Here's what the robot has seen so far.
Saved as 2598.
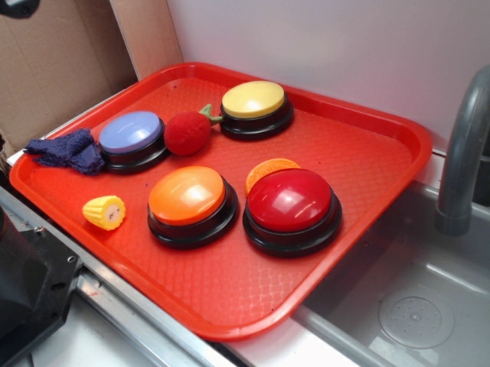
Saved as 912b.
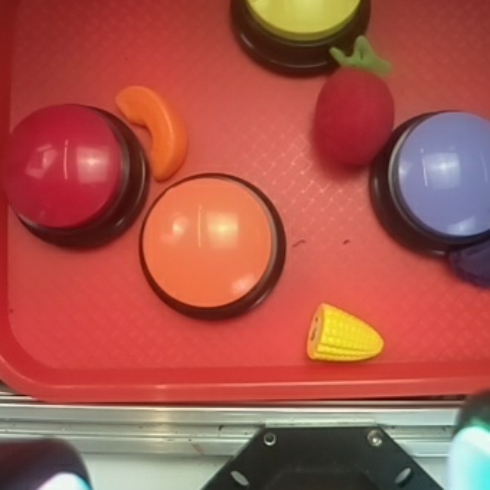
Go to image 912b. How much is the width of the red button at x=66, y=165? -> Roughly 3.2 inches
